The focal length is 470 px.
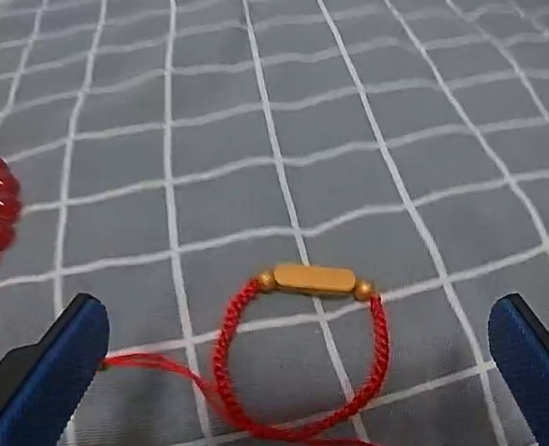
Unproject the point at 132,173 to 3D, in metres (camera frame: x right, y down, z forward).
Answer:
(-0.064, -0.021, 0.206)

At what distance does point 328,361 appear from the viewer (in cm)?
16.1

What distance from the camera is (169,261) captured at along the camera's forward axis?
0.181m

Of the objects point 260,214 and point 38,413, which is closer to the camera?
point 38,413

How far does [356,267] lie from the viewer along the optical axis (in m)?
0.177

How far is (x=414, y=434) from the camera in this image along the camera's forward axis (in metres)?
0.147

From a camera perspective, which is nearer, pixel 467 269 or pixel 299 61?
pixel 467 269

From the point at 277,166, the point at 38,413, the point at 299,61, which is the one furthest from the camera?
the point at 299,61

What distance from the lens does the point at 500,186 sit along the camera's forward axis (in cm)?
19.0

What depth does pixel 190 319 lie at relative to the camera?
0.554ft

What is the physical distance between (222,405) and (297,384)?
27 mm

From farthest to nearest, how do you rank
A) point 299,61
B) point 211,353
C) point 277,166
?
point 299,61 → point 277,166 → point 211,353

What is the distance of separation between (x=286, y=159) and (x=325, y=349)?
0.288ft

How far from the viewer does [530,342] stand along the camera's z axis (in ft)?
0.295

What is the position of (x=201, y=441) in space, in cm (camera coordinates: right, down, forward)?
(-2.5, 7.4, 14.7)

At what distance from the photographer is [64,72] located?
248mm

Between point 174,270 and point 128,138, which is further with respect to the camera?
point 128,138

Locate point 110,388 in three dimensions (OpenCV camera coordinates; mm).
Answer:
(-58, 60, 155)

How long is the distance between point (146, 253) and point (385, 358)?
0.099 metres

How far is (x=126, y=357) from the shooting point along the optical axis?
160 mm

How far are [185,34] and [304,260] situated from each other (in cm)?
16.6

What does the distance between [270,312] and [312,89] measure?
0.399 feet

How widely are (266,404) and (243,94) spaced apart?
0.151 m
